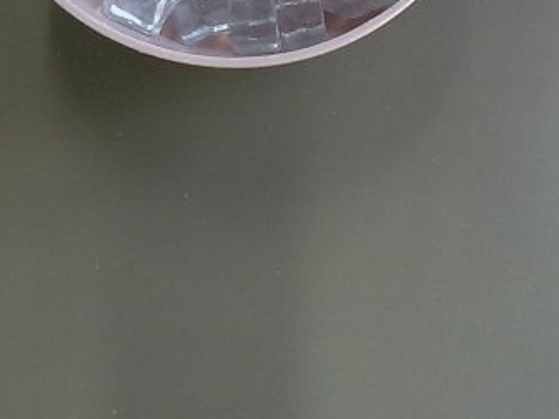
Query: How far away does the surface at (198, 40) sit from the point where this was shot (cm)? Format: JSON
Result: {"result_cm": 32.3}
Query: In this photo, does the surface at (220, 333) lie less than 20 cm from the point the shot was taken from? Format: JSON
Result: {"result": false}
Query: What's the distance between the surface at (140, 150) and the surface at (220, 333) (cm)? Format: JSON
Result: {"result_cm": 9.6}
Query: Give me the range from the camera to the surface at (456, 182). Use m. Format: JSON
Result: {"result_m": 0.361}
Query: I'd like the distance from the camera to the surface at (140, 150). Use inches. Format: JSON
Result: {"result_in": 14.9}
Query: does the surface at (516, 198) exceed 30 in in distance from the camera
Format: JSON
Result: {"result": false}
